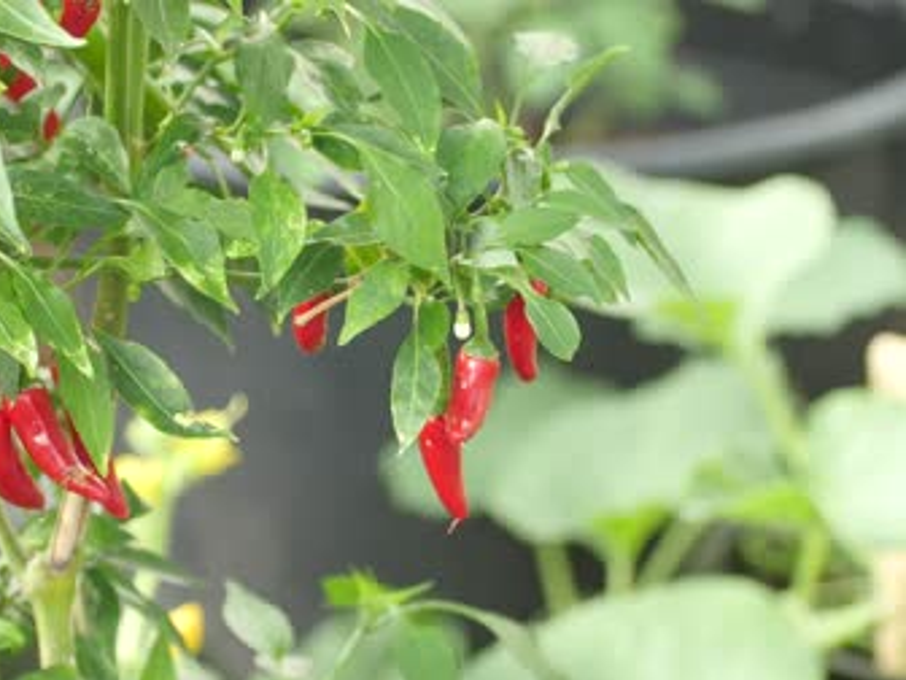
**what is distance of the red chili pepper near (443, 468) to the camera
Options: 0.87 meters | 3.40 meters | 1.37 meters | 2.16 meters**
1.37 meters

